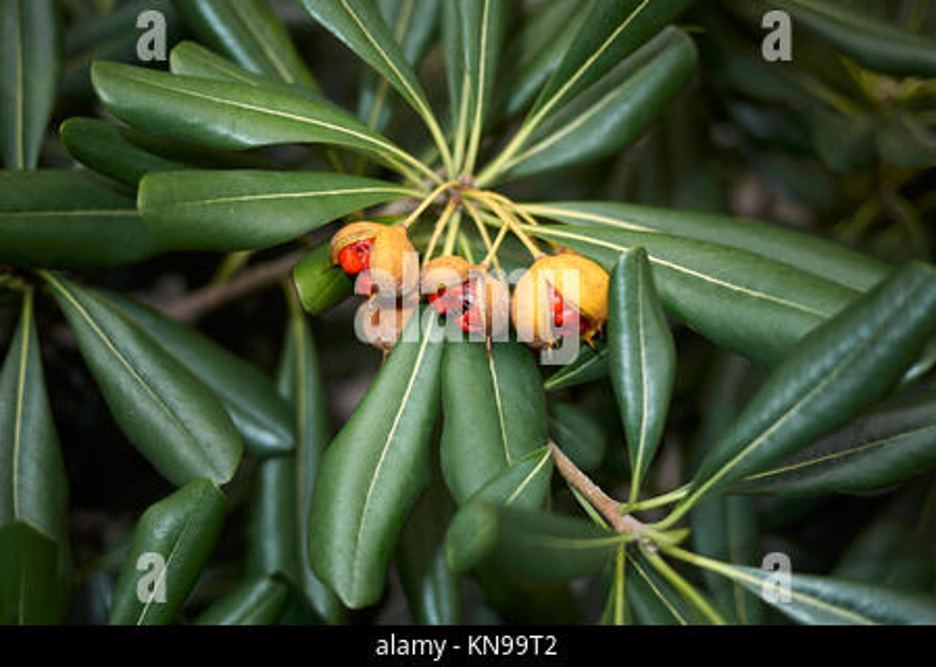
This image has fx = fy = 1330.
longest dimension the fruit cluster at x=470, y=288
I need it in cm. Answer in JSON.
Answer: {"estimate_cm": 3.7}
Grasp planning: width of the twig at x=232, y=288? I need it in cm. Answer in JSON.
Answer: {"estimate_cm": 0.3}
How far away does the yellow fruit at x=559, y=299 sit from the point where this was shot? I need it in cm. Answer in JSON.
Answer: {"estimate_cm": 17.7}
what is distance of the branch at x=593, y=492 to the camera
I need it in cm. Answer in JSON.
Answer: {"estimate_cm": 18.2}
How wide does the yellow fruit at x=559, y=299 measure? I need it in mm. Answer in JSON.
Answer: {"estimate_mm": 14}
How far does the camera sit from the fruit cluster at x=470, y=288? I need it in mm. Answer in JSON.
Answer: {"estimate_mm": 178}
